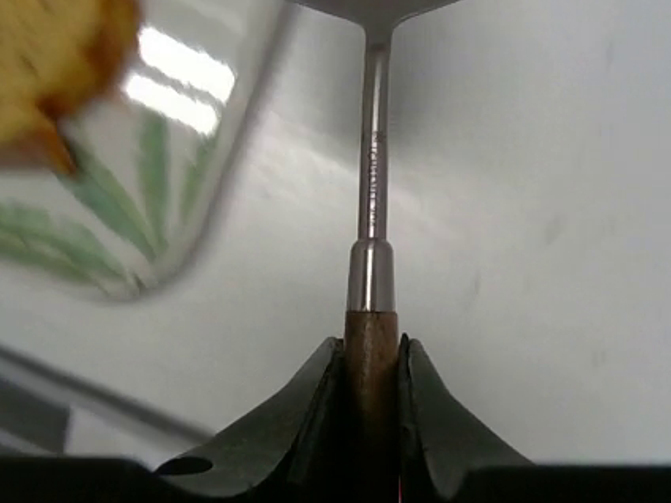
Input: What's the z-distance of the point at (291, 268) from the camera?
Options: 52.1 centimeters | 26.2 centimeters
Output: 26.2 centimeters
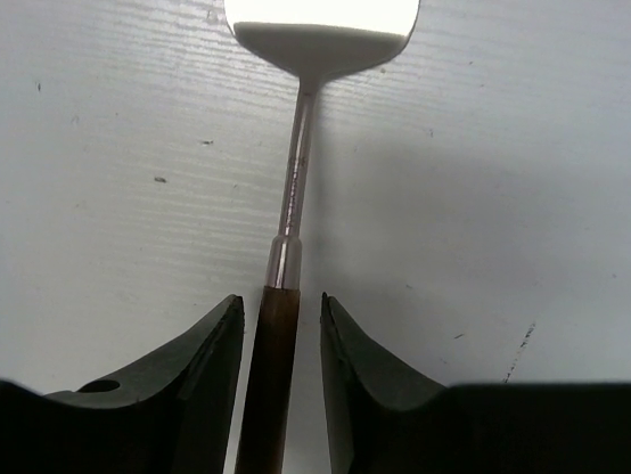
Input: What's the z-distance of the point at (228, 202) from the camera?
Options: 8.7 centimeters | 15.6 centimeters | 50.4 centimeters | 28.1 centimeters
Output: 15.6 centimeters
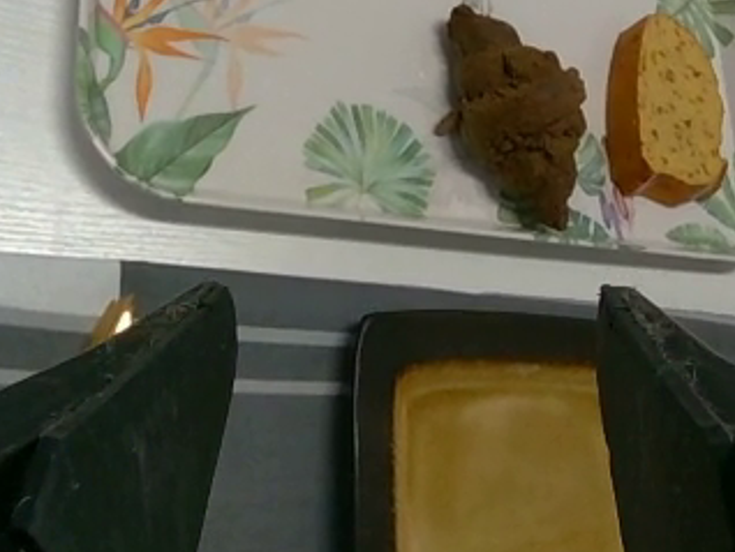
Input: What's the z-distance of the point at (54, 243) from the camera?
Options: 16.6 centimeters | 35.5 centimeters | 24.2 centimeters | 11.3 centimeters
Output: 35.5 centimeters
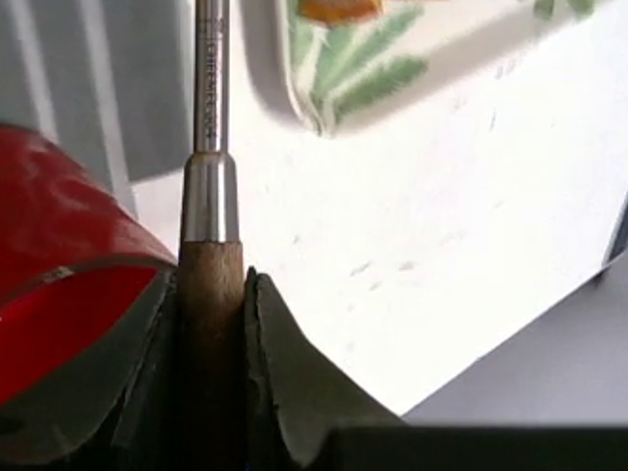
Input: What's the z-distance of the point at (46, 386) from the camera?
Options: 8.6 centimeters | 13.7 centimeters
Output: 8.6 centimeters
